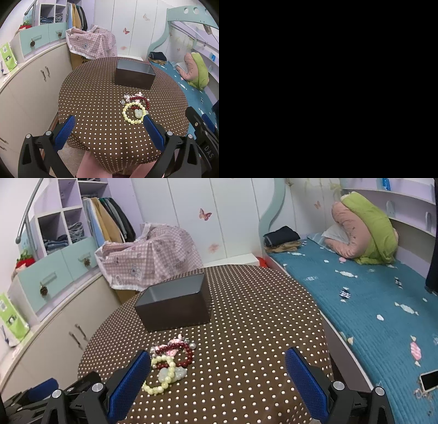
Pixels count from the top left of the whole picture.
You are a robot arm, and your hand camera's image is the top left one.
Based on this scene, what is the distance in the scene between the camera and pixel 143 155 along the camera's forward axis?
0.14m

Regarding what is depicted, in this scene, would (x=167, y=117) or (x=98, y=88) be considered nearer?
(x=167, y=117)

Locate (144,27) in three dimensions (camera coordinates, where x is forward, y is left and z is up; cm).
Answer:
(115.1, -64.7, 122.4)

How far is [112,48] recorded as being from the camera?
1.25 m

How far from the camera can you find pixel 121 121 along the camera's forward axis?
8.17 inches

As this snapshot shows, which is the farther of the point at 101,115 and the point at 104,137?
the point at 101,115

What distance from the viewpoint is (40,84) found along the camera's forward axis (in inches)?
22.87

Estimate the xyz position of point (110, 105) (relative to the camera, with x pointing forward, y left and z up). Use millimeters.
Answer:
(246, -1, -40)

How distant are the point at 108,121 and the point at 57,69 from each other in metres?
0.90

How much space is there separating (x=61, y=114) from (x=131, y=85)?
0.849 ft

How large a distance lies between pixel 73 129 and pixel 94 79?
21.5 centimetres

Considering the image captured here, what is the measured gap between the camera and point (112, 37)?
3.828 ft

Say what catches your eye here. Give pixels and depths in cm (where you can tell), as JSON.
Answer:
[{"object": "box", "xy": [134, 75], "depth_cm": 27.8}, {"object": "bracelets", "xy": [134, 107]}, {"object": "table", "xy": [89, 95], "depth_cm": 26.8}]

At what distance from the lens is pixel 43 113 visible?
0.65 m

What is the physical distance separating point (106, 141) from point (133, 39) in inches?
67.51

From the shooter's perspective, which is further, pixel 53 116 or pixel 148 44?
pixel 148 44

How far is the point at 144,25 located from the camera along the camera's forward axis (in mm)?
1122

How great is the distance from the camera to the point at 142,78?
280mm
